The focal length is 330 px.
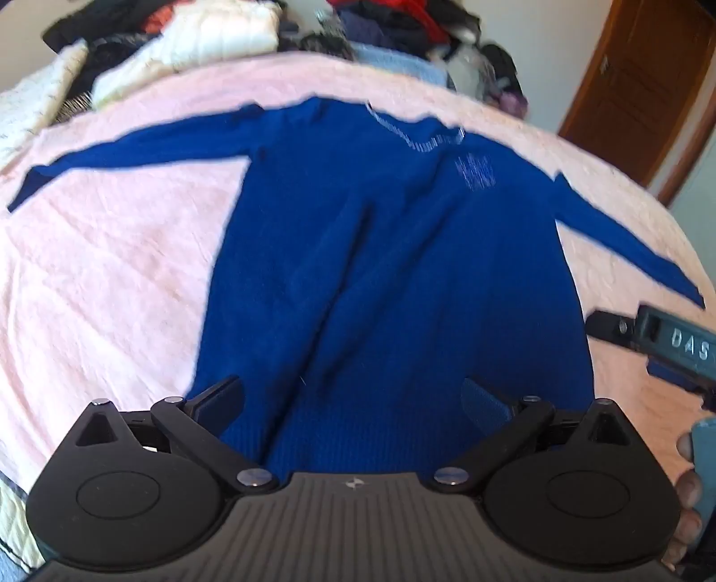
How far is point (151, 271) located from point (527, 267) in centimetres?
38.4

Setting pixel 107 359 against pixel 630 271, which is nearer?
pixel 107 359

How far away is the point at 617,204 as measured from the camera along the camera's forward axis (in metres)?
0.529

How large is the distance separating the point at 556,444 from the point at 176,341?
0.242 m

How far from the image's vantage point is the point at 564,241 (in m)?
0.390

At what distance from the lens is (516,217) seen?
1.302 ft

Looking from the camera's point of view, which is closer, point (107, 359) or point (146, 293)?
point (107, 359)

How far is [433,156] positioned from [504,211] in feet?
0.450

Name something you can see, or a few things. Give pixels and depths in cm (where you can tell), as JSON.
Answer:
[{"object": "blue sweater", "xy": [394, 269]}, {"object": "bed", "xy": [112, 287], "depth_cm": 24.5}]

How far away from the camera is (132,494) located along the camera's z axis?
0.045 m

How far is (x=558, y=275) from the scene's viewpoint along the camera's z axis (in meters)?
0.342

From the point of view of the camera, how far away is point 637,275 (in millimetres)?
382

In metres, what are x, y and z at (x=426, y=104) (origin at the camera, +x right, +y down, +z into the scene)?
(0.167, -0.430, 0.655)

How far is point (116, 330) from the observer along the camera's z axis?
0.728 feet

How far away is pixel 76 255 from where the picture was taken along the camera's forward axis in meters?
0.256

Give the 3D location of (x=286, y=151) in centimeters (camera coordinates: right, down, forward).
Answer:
(-9.0, -19.8, 42.3)

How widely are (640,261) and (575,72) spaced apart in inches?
82.66
